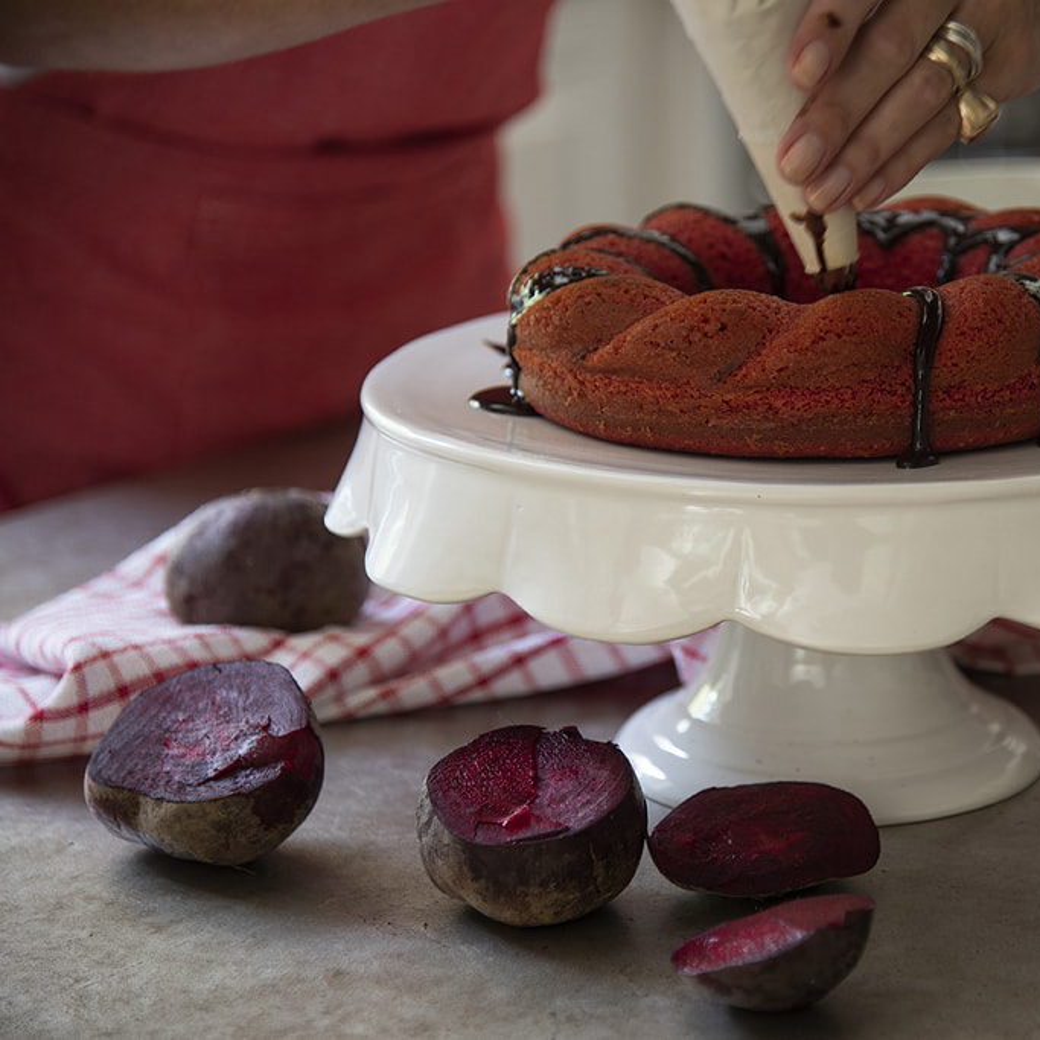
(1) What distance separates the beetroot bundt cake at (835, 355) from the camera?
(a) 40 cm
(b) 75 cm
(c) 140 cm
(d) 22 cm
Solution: (b)
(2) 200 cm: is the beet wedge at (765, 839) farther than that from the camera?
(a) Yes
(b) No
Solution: (b)
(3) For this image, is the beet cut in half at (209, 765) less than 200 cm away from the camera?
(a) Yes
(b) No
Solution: (a)
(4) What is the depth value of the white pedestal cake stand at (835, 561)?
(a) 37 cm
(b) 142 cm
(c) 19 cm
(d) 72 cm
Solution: (d)
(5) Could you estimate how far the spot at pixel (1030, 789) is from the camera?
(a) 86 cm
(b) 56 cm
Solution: (a)
